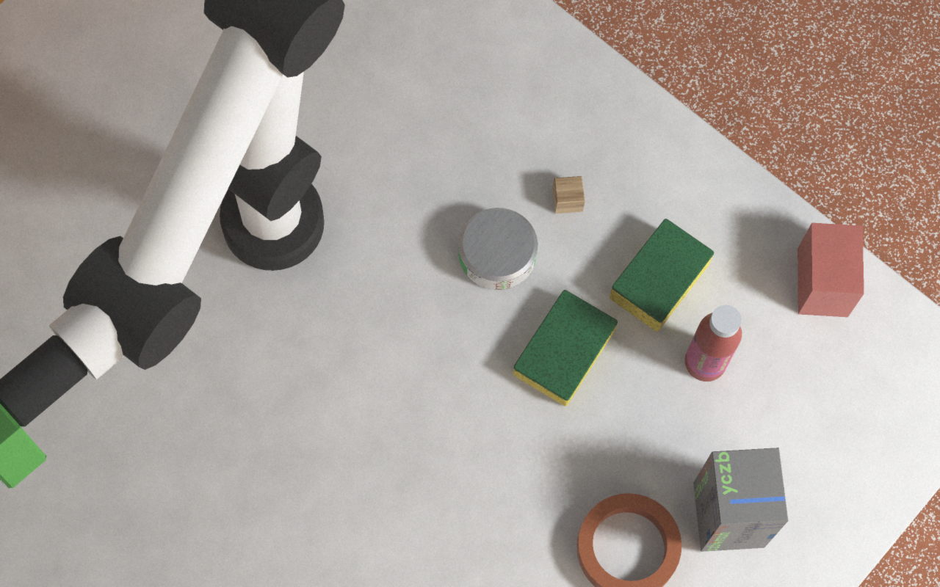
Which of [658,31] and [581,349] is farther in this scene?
[658,31]

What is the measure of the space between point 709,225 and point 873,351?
0.223m

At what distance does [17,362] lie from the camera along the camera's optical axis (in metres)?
1.866

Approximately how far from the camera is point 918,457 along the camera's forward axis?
1852 millimetres

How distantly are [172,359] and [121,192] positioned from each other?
203 millimetres

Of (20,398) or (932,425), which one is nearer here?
(20,398)

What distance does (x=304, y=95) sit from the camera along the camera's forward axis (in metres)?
1.979

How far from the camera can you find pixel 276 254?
6.156ft

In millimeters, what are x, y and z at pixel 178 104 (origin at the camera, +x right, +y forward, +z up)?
(-327, 1972, 212)

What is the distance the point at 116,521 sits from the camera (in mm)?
1811

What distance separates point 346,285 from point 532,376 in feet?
0.751

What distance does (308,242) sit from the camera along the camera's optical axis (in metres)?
1.884

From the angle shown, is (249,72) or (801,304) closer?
(249,72)

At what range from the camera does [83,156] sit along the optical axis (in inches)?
76.69

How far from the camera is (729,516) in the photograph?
169.2cm

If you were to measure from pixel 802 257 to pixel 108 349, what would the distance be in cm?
76.1

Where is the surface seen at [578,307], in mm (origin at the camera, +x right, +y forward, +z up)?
(115, 1871, -15)
